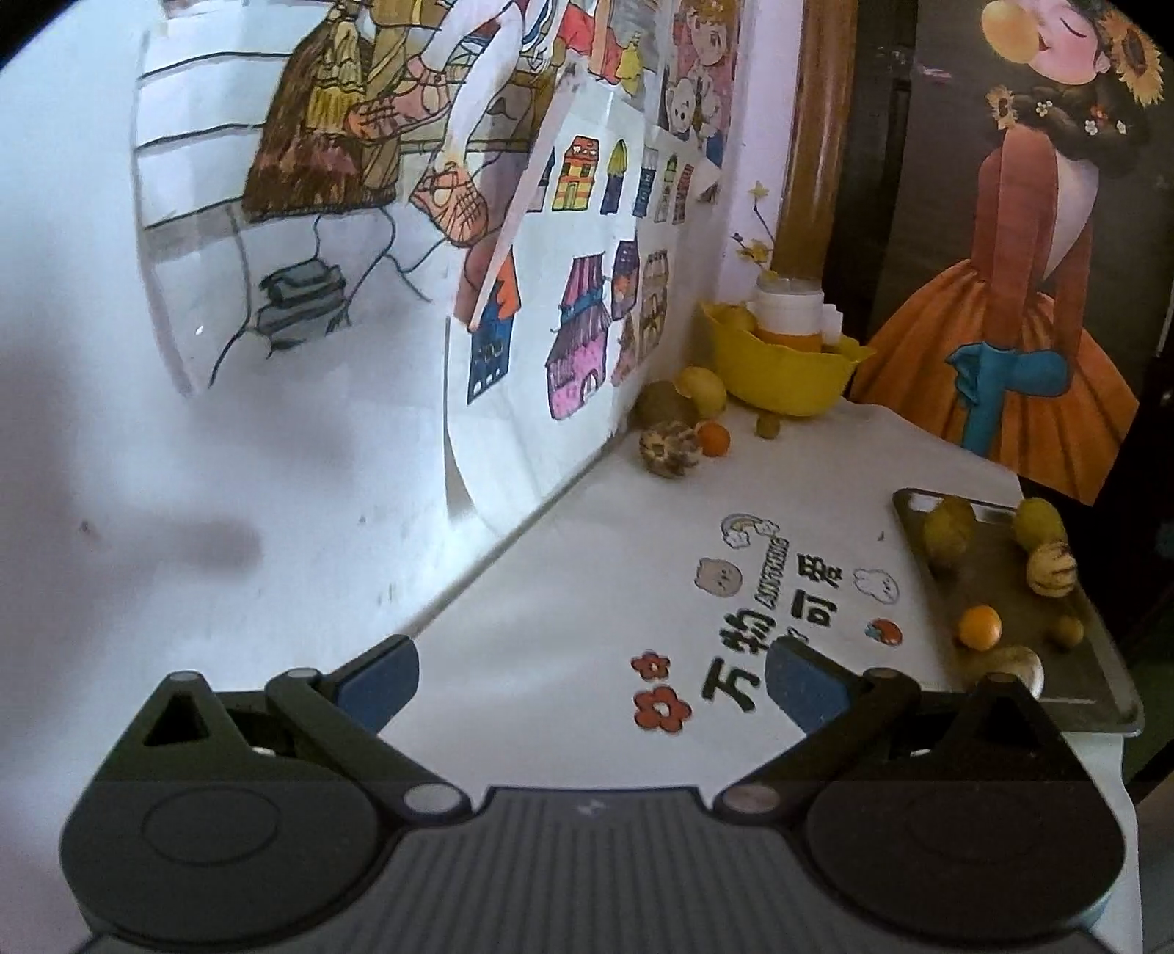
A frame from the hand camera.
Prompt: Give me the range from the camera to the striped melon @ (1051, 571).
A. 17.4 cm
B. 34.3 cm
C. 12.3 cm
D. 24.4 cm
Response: B. 34.3 cm

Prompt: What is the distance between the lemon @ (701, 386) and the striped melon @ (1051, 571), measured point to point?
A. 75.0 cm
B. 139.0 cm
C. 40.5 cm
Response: C. 40.5 cm

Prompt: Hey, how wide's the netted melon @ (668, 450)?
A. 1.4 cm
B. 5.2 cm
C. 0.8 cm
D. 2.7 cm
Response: B. 5.2 cm

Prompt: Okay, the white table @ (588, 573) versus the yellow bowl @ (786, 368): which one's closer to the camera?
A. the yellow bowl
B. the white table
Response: B. the white table

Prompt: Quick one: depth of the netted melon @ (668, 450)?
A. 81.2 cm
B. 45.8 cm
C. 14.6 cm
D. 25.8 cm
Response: B. 45.8 cm

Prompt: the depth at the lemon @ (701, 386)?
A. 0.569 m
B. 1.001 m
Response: A. 0.569 m

